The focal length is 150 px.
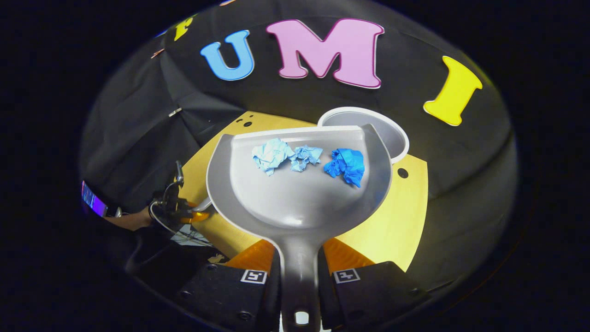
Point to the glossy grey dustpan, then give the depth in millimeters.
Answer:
(295, 203), 156 millimeters

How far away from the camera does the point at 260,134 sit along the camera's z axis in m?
0.19

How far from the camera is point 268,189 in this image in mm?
165

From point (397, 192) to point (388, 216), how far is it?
8.2 centimetres

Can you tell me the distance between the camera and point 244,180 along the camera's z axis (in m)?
0.17

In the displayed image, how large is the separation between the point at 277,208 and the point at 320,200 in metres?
0.05

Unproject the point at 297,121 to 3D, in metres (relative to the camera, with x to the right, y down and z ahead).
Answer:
(0.004, -0.208, 0.532)

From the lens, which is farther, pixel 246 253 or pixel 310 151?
pixel 310 151

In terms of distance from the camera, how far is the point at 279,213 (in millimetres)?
151

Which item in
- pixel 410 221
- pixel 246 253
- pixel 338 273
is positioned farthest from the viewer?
pixel 410 221

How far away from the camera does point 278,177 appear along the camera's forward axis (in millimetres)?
171

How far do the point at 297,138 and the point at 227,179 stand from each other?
106 millimetres

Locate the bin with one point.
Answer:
[392,133]

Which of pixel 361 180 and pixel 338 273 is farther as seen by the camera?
pixel 361 180

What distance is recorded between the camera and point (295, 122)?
0.53 metres

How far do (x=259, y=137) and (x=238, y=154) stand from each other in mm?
39

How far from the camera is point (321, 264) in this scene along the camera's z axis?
3.15 inches

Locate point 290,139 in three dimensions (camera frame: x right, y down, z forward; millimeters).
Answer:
(-7, -44, 185)

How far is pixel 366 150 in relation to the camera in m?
0.17
